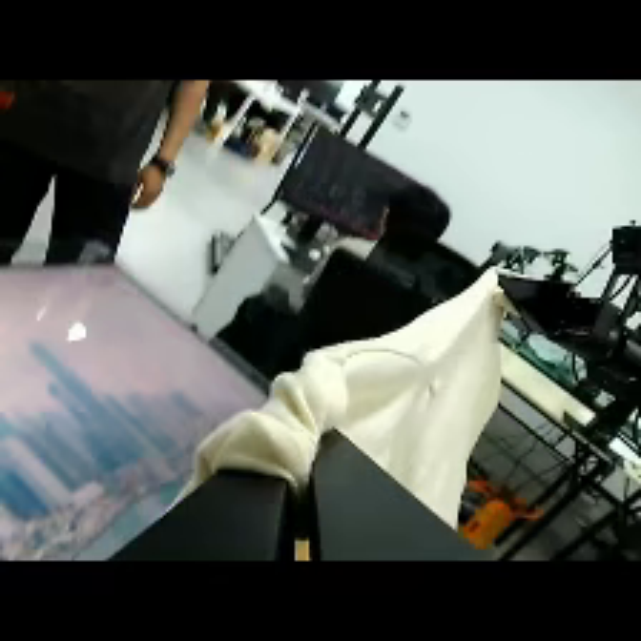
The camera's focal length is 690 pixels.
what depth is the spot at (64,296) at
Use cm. 122.0 cm
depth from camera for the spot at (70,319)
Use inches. 46.3 in
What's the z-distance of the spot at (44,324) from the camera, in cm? 111.7 cm
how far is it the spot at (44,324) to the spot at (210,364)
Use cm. 33.6 cm
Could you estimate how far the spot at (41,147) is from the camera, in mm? 1360 mm
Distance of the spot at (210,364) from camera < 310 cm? Yep
